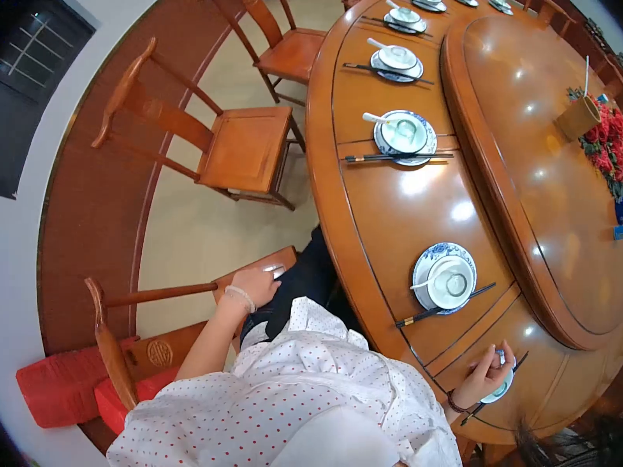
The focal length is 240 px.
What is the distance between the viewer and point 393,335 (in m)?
0.49

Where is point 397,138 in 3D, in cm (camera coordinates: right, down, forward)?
(20.7, -23.2, 52.1)

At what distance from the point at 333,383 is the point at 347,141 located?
0.54 m

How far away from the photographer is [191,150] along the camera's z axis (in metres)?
1.44

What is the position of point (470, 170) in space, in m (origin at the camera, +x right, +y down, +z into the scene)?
(0.401, -0.164, 0.493)

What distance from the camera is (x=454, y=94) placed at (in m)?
0.48

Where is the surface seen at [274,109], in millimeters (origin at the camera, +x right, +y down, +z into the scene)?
(-181, -600, 1038)

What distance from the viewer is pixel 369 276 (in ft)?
1.64

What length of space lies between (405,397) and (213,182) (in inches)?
42.64

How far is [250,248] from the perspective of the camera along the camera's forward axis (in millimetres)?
1321

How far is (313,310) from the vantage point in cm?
43.1

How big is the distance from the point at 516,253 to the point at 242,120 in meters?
1.21

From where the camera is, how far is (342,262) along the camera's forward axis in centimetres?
51.7

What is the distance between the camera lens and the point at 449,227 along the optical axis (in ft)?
2.88

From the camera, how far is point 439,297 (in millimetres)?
445

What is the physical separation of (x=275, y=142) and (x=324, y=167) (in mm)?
525

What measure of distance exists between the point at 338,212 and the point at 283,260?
1.291 feet
